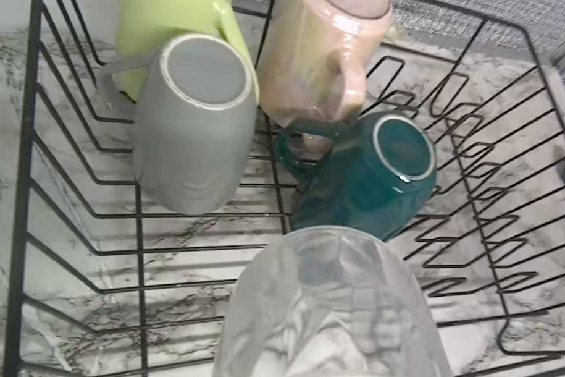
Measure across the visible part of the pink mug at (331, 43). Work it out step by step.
Real size ≈ 7.8 cm
Edges: (271, 23), (370, 57)
Size in pixels = √((370 - 271)² + (57 - 23)²) = 105 px
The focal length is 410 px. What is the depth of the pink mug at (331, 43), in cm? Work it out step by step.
Distance from the camera = focal length × real size / size in pixels = 410 × 7.8 / 105 = 30.5 cm
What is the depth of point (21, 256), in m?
0.172
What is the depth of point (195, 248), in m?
0.322
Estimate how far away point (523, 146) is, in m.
0.558
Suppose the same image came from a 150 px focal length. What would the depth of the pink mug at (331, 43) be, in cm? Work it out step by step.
Distance from the camera = focal length × real size / size in pixels = 150 × 7.8 / 105 = 11.1 cm
